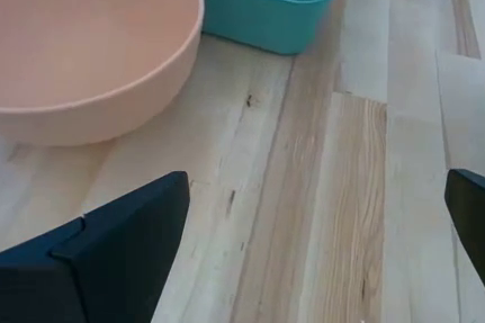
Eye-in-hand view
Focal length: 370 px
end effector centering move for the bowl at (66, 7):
16.2 centimeters left / 4.6 centimeters up
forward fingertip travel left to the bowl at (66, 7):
16.1 centimeters
